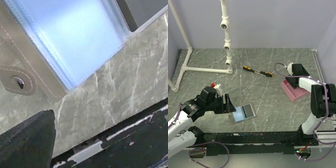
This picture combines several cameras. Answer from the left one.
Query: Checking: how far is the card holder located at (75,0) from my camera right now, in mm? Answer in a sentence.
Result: The card holder located at (75,0) is at a depth of 239 millimetres.
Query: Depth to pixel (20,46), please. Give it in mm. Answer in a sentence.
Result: The distance from the camera to pixel (20,46) is 241 millimetres.
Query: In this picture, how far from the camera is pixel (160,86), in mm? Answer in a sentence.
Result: Along the camera's viewing axis, pixel (160,86) is 320 millimetres out.
